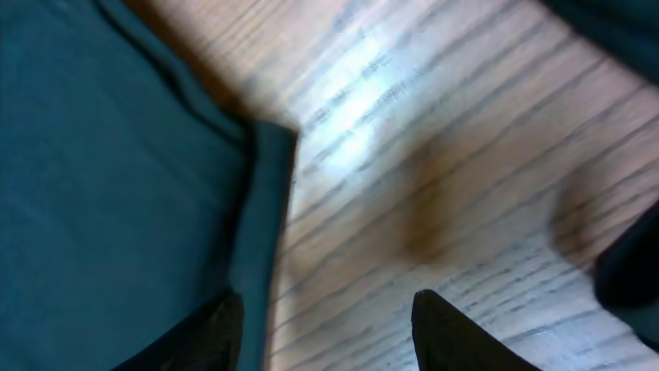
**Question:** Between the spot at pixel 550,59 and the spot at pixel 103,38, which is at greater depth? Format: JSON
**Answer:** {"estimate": "spot at pixel 103,38"}

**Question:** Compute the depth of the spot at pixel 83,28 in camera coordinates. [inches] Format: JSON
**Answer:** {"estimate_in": 5.2}

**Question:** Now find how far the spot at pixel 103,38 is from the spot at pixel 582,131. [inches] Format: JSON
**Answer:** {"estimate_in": 6.7}

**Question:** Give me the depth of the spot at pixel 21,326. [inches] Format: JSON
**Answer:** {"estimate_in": 6.6}

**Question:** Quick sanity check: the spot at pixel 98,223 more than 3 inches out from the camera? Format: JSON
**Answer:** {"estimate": true}

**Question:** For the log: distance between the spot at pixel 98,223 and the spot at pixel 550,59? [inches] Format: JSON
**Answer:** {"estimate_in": 7.1}

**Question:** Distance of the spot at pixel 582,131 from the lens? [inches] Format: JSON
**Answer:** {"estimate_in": 3.7}

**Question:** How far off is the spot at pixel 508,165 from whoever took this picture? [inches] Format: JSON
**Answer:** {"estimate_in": 4.0}

